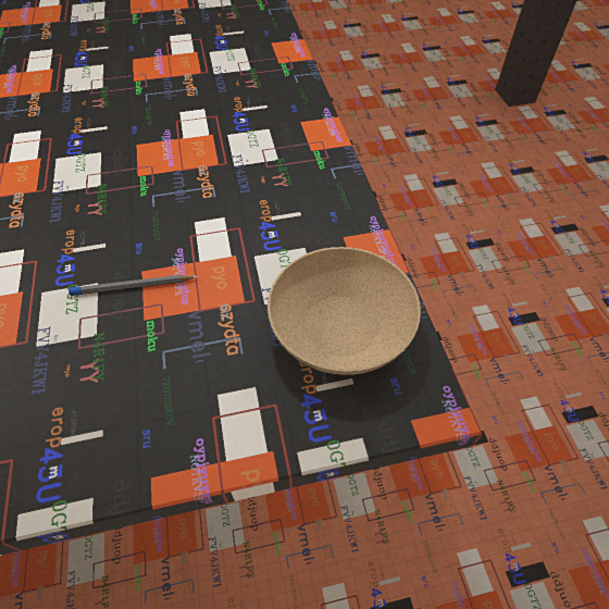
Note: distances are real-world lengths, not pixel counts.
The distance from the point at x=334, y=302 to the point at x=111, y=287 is 20.7 cm.
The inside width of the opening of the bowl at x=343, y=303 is 12.3 cm.
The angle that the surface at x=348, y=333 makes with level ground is 0°.
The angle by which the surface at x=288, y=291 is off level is 47°.
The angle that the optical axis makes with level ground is 54°.
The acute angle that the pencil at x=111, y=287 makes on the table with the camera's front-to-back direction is 82°.
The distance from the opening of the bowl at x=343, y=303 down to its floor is 3.2 cm.
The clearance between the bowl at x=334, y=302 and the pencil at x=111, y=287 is 8.6 cm.
